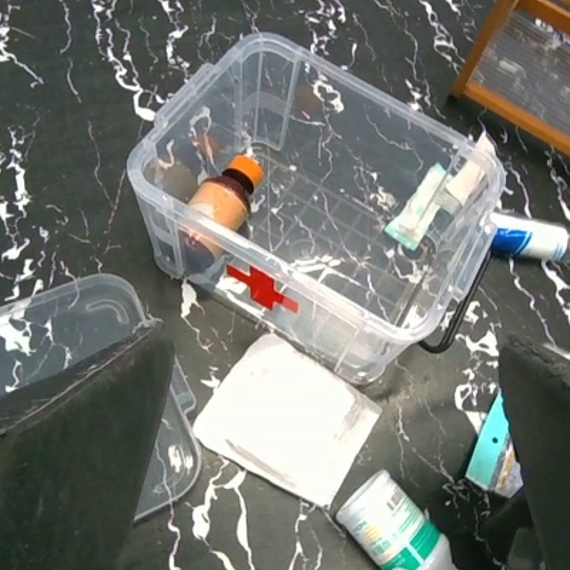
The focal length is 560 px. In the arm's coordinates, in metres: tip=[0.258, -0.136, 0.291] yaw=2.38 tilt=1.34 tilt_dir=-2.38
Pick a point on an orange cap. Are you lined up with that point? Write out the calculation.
Orange cap: pixel (242, 164)
Going straight down, the gripper lands at: (253, 468)
Offset right in the picture: about -0.029 m
Offset up in the picture: about 0.232 m
Picture right, in the arm's axes = (cos(yaw), sin(yaw)) = (cos(2.38), sin(2.38)) = (-0.724, 0.690)
Picture up, in the arm's axes = (-sin(yaw), cos(yaw)) = (-0.690, -0.724)
Move = offset right * picture right + offset up * picture up = -0.029 * (-0.724, 0.690) + 0.232 * (-0.690, -0.724) = (-0.139, -0.188) m
New position = tip + move = (0.258, -0.136) + (-0.139, -0.188) = (0.119, -0.324) m
Distance to move = sqrt((-0.139)^2 + (-0.188)^2) = 0.234 m
Lined up (within 0.02 m)? 0.234 >= 0.02, so no
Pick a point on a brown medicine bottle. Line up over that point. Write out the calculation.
Brown medicine bottle: pixel (221, 197)
Going straight down, the gripper lands at: (253, 468)
Offset right in the picture: about -0.042 m
Offset up in the picture: about 0.193 m
Picture right, in the arm's axes = (cos(yaw), sin(yaw)) = (cos(2.38), sin(2.38)) = (-0.724, 0.690)
Picture up, in the arm's axes = (-sin(yaw), cos(yaw)) = (-0.690, -0.724)
Move = offset right * picture right + offset up * picture up = -0.042 * (-0.724, 0.690) + 0.193 * (-0.690, -0.724) = (-0.103, -0.169) m
New position = tip + move = (0.258, -0.136) + (-0.103, -0.169) = (0.155, -0.305) m
Distance to move = sqrt((-0.103)^2 + (-0.169)^2) = 0.198 m
Lined up already (within 0.02 m)? 0.198 >= 0.02, so no
